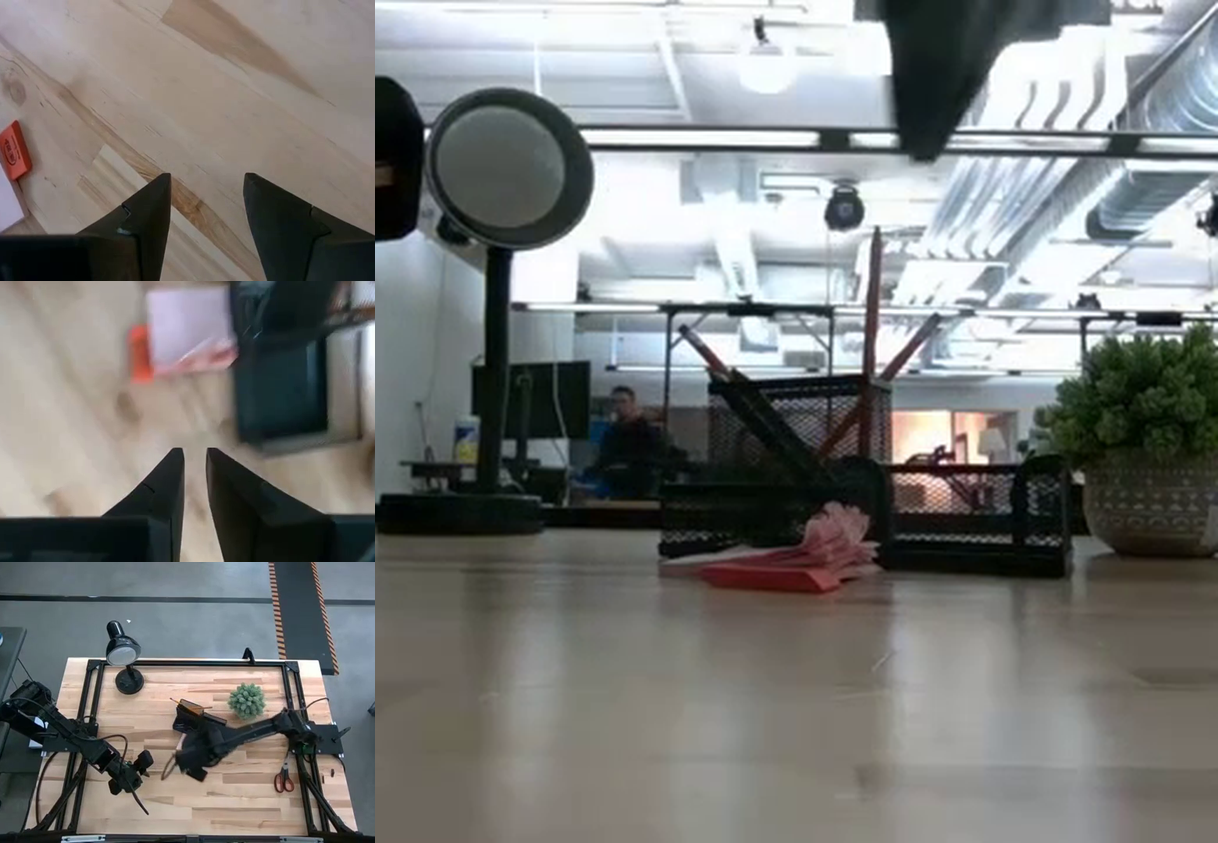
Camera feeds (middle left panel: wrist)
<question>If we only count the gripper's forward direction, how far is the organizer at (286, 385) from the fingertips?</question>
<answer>17.4 cm</answer>
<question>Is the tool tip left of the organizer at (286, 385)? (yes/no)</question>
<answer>yes</answer>
